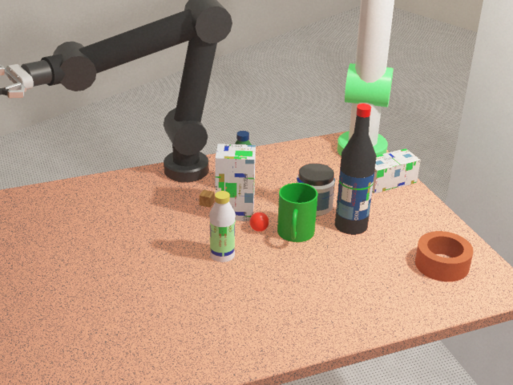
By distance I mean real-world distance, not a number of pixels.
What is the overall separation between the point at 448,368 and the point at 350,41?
9.568ft

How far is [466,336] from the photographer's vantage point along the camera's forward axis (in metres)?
2.479

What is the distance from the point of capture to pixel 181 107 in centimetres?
181.5

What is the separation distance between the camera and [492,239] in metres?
2.250

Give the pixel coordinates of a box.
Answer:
(395, 170)

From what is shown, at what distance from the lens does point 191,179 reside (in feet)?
6.182

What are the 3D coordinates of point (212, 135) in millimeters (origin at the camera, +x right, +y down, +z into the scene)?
(-225, -290, 3856)

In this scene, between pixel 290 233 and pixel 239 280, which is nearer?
pixel 239 280

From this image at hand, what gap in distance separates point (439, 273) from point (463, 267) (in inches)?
2.01

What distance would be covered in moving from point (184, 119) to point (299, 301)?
1.826 feet

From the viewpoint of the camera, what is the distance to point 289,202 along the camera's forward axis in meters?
1.639

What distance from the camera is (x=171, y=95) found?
13.882ft

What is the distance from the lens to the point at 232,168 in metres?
1.680

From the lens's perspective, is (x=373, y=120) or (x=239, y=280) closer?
(x=239, y=280)

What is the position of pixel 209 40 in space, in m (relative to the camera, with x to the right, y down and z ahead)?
(-0.106, -0.342, 1.720)

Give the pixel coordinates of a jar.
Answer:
(320, 184)

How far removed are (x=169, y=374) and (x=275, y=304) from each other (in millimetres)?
271

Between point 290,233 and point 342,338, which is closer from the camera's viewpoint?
point 342,338

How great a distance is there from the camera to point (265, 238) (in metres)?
1.700
